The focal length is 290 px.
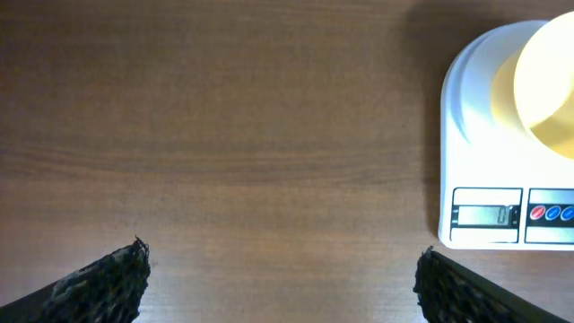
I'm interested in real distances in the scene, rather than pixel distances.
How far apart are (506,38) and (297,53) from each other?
19.8cm

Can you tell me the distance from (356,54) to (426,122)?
4.09 inches

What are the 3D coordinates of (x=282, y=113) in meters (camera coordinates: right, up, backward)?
(-0.005, 0.051, -0.309)

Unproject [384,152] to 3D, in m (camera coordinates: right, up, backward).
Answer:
(0.102, 0.010, -0.306)

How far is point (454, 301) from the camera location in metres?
0.08

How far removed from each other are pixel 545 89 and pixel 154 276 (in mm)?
422

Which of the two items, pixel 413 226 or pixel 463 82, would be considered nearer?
pixel 463 82

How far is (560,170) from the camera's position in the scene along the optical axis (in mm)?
280

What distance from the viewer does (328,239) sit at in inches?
11.96

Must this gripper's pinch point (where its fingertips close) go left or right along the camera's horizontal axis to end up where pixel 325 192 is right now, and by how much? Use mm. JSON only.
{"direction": "right", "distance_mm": 40}

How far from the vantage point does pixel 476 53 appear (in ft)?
0.89

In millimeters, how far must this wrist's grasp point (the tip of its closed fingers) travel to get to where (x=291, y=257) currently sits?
218

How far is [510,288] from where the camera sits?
0.984ft

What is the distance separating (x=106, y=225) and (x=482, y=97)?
1.295 feet

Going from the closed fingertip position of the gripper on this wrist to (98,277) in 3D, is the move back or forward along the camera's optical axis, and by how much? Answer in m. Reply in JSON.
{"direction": "back", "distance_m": 0.023}

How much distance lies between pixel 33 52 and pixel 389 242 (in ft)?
1.43

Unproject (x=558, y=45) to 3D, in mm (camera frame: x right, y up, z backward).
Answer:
(234, 101, -249)

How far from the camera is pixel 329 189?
0.31 metres

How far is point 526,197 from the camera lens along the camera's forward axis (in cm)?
28.2

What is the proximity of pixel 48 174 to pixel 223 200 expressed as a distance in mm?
191

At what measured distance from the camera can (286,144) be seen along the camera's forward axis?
0.31 m

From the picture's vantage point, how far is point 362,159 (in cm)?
30.6

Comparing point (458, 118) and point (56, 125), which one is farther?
point (56, 125)

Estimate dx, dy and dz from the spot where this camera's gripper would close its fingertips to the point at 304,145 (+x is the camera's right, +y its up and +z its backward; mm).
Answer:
(19, 51, -212)
